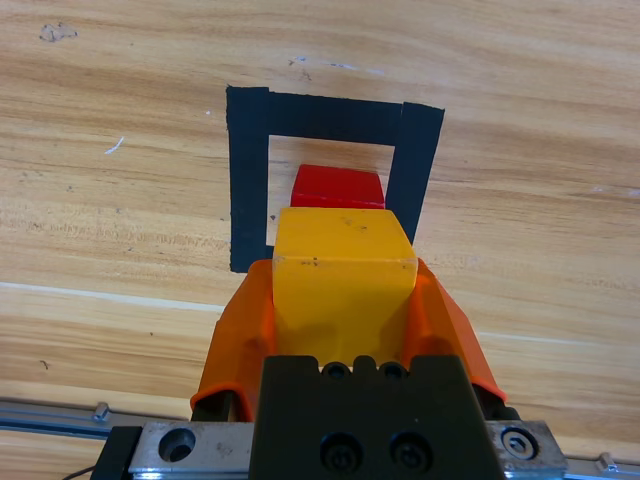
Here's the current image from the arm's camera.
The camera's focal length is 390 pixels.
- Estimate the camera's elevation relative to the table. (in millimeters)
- 194 mm
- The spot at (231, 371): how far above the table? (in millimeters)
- 128 mm
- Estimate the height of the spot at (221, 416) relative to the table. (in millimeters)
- 138 mm
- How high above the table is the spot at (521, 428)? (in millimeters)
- 141 mm
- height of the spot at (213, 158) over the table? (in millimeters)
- 0 mm
